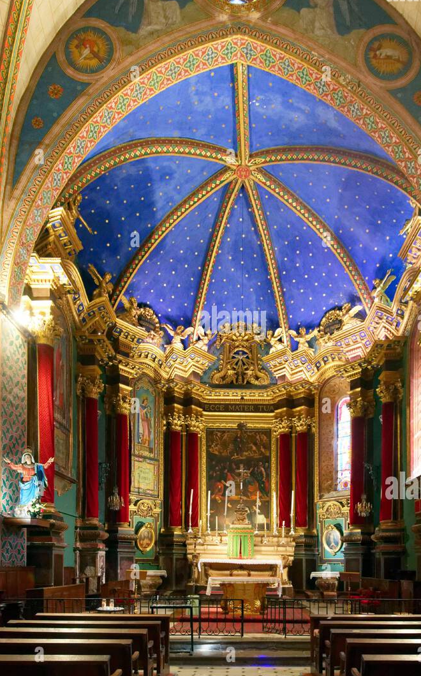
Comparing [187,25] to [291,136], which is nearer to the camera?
[187,25]

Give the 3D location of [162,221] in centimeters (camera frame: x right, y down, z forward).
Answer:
(-124, -304, 2144)

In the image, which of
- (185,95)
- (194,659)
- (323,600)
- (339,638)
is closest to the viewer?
(339,638)

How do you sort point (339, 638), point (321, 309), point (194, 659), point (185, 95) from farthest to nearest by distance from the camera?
point (321, 309), point (185, 95), point (194, 659), point (339, 638)

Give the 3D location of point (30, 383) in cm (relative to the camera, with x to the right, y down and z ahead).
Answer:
(-350, 90, 1594)

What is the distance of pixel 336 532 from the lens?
72.8 feet

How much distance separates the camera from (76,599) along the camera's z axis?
13320 mm

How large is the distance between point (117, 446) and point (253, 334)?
583cm

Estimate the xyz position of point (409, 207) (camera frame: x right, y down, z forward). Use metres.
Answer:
(4.54, -2.97, 18.57)

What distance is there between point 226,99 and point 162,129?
61.9 inches

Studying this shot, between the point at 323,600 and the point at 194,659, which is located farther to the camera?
the point at 323,600

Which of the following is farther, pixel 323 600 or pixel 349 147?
pixel 349 147

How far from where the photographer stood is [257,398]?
24521mm

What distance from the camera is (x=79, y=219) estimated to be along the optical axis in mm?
19391

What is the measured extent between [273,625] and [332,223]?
34.8 ft

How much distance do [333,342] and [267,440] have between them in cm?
389

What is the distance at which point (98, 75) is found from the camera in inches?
602

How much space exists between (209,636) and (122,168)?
427 inches

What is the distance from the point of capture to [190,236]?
74.0ft

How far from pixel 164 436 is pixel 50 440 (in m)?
7.76

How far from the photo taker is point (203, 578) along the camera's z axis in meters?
21.4

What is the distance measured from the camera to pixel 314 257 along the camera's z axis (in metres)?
22.5

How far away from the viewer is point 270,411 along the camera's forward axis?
79.9 ft
